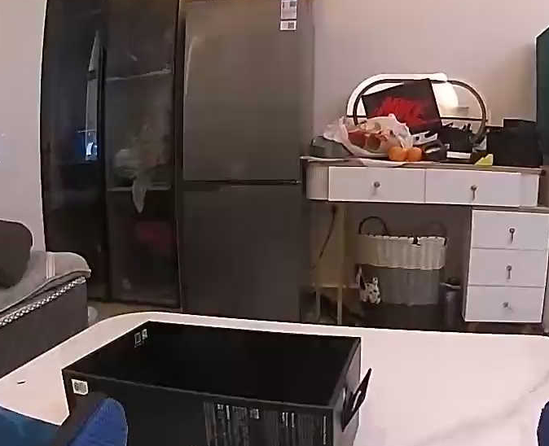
From the spot at pixel x=172, y=217, how far is the spot at pixel x=373, y=400 (metres)? No need to be exact.
I'd say 1.9 meters.
Depth-wise, how much farther is the spot at pixel x=108, y=216 than the spot at pixel x=373, y=400 (metres)? No need to be exact.
Looks like 1.9 meters.
How far is the spot at pixel x=392, y=295 from where the picture was taken (metres)? No need to be exact.
Approximately 2.0 meters.
